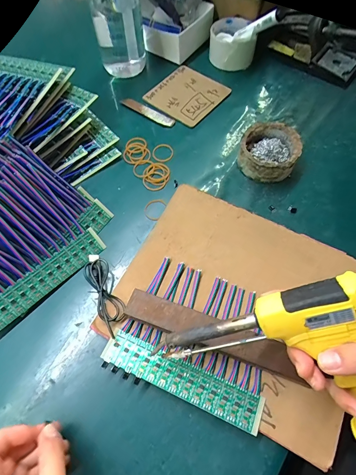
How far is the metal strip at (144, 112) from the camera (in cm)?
48.7
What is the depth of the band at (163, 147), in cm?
44.6
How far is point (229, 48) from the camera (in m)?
0.509
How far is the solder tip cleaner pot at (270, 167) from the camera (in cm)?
41.9
